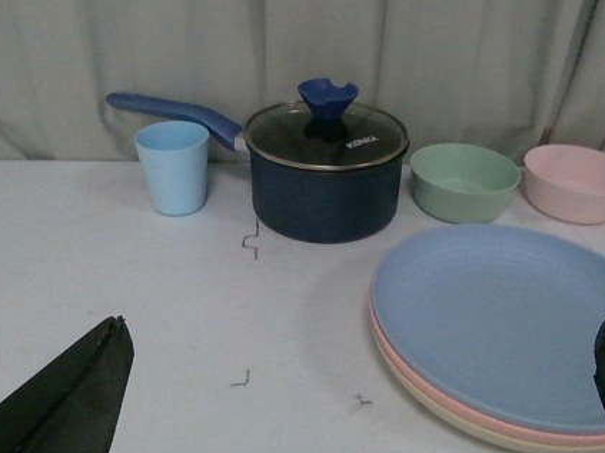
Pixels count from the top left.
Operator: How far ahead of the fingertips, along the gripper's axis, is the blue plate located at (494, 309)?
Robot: Approx. 28.8 cm.
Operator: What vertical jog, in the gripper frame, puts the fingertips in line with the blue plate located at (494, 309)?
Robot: Move 24.5 cm down.
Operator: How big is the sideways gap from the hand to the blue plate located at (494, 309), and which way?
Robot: Approximately 15.4 cm right.
